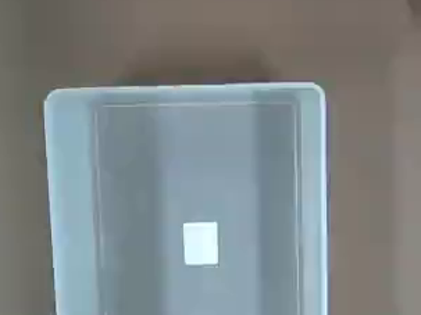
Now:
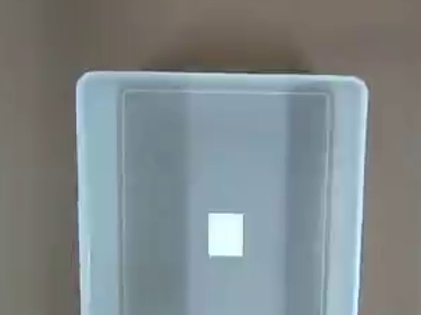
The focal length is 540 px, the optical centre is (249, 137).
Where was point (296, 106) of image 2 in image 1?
[264, 114]
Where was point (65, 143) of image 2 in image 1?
[40, 161]
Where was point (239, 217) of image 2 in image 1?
[213, 225]
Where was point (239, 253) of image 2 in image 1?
[215, 261]
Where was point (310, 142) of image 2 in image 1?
[279, 149]
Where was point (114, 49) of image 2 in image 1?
[84, 67]
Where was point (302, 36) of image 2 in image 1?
[265, 47]
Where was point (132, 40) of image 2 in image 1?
[101, 58]
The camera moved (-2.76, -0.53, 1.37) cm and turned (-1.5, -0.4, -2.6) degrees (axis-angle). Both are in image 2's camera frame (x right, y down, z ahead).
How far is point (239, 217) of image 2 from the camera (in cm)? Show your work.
In image 1: (213, 225)
Lens distortion: small
Without the rotation = (213, 225) rotated by (1.5, 0.4, 2.6) degrees = (213, 209)
Parallax in x = 213 - 239 = -26 px
Pixels from centre = 213 - 249 = -36 px
Depth = (focal length * move right - pixels from centre * move ahead) / parallax = (540 * (-2.76) - (-36) * 1.37) / (-26) = (-1490.4 - (-49.32)) / (-26) = -1441.08 / (-26) = 55.4 cm
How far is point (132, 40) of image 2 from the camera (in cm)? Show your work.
In image 1: (101, 58)
Lens distortion: small
Without the rotation = (101, 58) rotated by (1.5, 0.4, 2.6) degrees = (108, 37)
Parallax in x = 108 - 132 = -24 px
Pixels from centre = 108 - 249 = -141 px
Depth = (focal length * move right - pixels from centre * move ahead) / parallax = (540 * (-2.76) - (-141) * 1.37) / (-24) = (-1490.4 - (-193.17)) / (-24) = -1297.23 / (-24) = 54.1 cm
